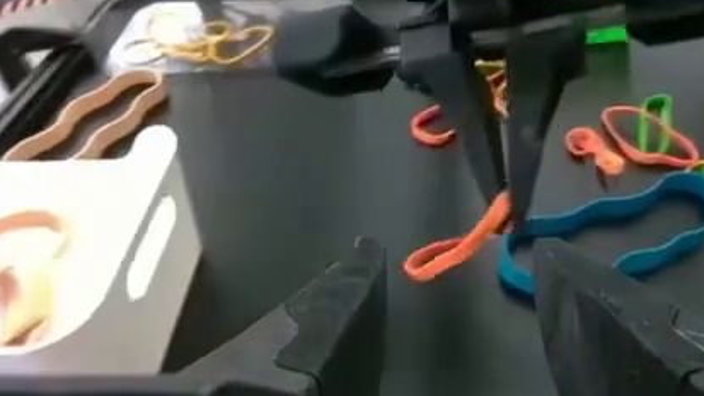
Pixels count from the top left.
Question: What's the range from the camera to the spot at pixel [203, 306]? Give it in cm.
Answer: 33.1 cm.

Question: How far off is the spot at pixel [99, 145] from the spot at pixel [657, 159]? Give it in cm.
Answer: 40.9 cm.

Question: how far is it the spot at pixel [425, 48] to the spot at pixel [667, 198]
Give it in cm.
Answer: 22.8 cm.

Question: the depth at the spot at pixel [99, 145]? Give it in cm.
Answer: 43.9 cm.

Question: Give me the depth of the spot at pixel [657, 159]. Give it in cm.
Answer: 36.0 cm.

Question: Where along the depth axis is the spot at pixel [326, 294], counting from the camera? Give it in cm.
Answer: 8.1 cm.

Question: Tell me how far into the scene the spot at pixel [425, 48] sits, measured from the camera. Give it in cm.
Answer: 21.2 cm.

